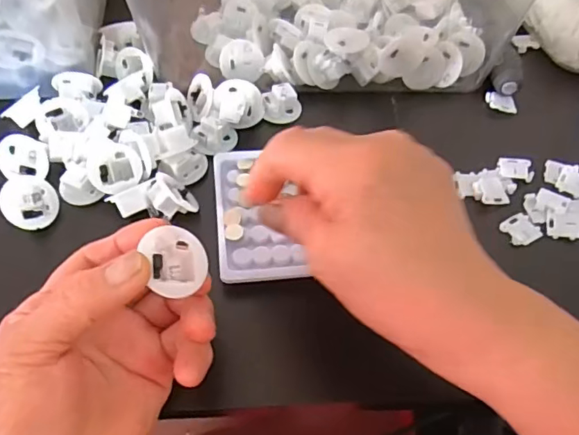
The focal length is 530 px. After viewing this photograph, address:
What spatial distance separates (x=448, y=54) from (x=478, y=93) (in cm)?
4.0

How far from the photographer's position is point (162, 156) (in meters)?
0.347

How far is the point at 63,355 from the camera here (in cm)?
22.0

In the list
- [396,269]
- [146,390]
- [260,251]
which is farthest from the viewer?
[260,251]

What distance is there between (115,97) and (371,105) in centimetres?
19.1

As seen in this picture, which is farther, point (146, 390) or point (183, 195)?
point (183, 195)

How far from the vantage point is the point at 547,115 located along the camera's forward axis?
0.461 metres

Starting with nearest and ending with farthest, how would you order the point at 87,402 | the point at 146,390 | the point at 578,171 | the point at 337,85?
the point at 87,402 < the point at 146,390 < the point at 578,171 < the point at 337,85

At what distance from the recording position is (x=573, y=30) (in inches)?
16.33

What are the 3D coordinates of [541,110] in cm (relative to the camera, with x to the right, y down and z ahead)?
(21.8, -9.2, 46.2)

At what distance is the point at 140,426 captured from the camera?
0.794ft

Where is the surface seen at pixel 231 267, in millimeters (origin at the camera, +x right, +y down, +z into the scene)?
(-34, 29, 313)

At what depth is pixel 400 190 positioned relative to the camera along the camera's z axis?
20.2 cm

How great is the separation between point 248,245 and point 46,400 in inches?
5.62

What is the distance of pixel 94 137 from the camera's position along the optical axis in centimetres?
34.5

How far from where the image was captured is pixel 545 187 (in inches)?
14.30

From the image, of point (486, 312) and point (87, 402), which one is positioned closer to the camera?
point (486, 312)

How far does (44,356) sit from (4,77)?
25.7cm

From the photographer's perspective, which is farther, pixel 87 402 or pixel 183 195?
pixel 183 195

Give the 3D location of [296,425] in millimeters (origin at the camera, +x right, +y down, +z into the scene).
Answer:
(12, 371, 952)

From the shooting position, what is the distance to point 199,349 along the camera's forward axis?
24.0 centimetres

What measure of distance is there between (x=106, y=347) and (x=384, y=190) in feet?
0.506

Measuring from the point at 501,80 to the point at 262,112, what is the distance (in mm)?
183
